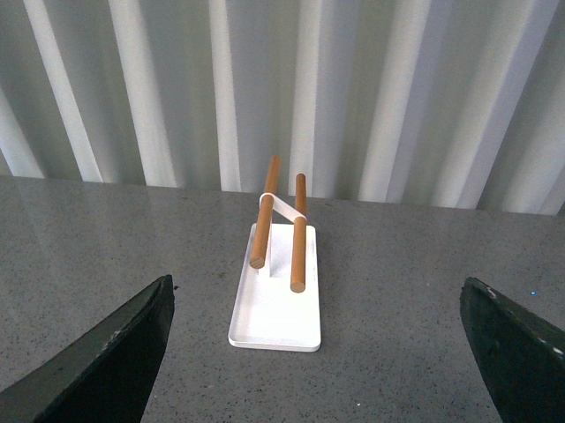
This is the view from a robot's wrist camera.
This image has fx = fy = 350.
### Give the pixel coordinates of the tray.
(273, 308)

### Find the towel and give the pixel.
I can't see the towel here.

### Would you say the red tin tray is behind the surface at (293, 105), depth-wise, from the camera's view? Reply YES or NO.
This photo doesn't show any red tin tray.

### What distance separates the surface at (468, 89) from the camera? No need to be exact.
About 61cm.

### Where along the depth axis is the surface at (244, 122), counting from the camera? No need to be exact.
Somewhere near 63cm.

